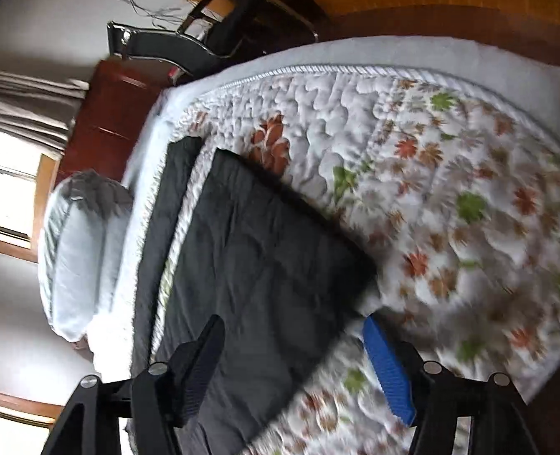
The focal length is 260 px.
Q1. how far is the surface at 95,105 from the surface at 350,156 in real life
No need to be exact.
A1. around 204cm

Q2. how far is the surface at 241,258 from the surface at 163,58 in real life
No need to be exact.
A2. around 156cm

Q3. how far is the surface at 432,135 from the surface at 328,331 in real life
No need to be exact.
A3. around 12cm

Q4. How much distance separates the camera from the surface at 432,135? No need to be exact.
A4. around 11cm

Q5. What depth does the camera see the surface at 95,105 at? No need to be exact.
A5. around 136cm

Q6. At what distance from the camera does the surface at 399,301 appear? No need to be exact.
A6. around 11cm

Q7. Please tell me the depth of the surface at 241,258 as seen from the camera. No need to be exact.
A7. around 18cm

